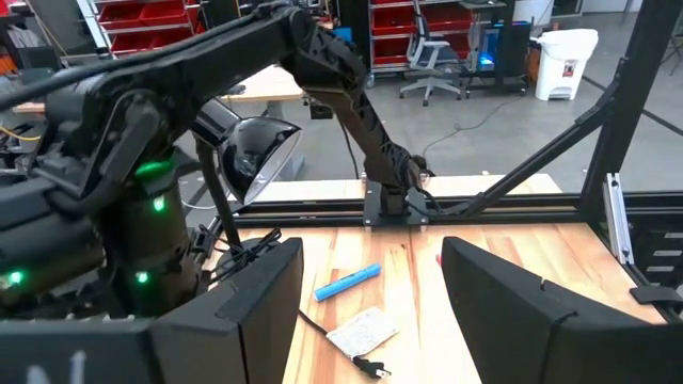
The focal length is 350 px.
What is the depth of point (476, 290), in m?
0.085
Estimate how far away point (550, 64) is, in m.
3.332
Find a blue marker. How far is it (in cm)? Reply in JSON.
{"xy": [347, 282], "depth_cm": 56.2}
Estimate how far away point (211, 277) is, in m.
0.600
